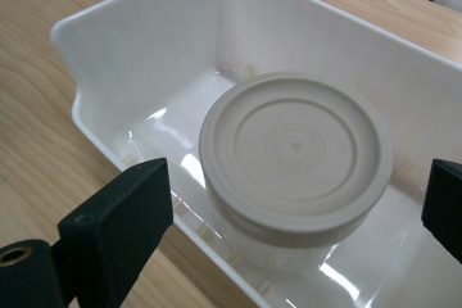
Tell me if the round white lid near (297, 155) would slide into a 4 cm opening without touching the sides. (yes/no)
No

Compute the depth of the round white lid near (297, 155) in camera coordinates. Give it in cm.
11.9 cm

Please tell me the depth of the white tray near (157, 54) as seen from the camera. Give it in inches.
8.1 in

